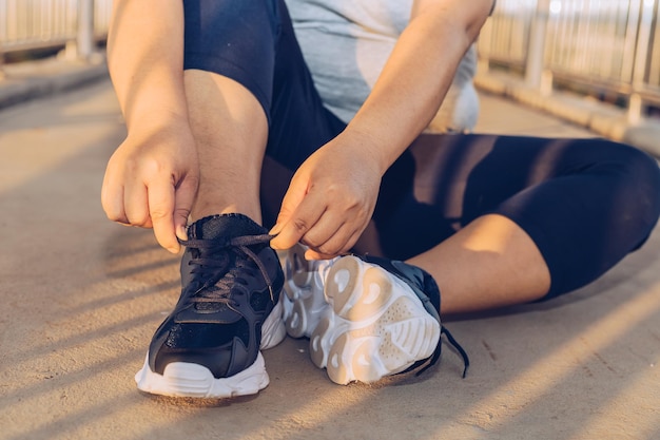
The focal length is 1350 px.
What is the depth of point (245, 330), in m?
1.174
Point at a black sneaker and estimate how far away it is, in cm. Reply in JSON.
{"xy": [365, 316], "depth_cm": 118.8}
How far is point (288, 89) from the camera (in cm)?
142.9
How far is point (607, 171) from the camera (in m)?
1.404
